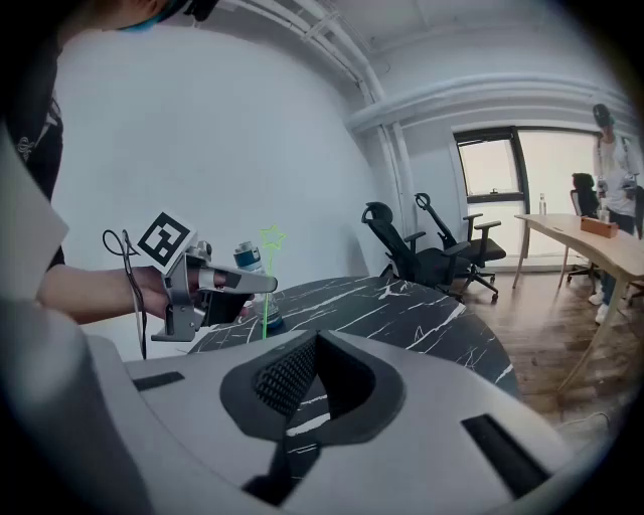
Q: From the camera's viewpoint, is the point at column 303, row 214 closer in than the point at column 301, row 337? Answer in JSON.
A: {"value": false}
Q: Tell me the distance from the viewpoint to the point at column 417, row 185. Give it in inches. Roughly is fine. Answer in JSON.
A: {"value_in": 64}
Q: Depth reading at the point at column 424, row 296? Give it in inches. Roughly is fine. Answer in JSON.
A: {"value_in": 16}
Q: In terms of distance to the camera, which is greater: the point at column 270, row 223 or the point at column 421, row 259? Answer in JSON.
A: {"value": "point at column 421, row 259"}
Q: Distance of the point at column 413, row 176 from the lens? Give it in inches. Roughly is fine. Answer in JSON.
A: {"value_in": 60}
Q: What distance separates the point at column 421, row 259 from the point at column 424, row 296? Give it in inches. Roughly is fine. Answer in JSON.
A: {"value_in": 39}
